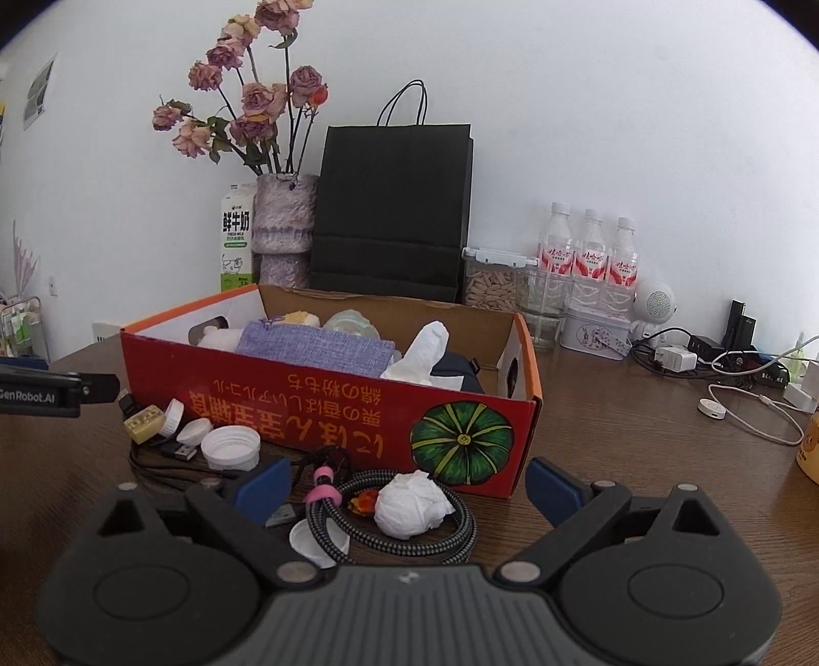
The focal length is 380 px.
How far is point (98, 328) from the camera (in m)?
1.01
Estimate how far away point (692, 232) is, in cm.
54.8
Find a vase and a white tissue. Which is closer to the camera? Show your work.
Vase: pixel (285, 202), depth ≈ 60.0 cm
White tissue: pixel (410, 505), depth ≈ 19.1 cm
Comparison: 19.1 < 60.0
Closer to the camera: white tissue
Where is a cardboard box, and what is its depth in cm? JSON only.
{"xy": [473, 440], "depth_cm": 21.5}
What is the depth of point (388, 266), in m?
0.60
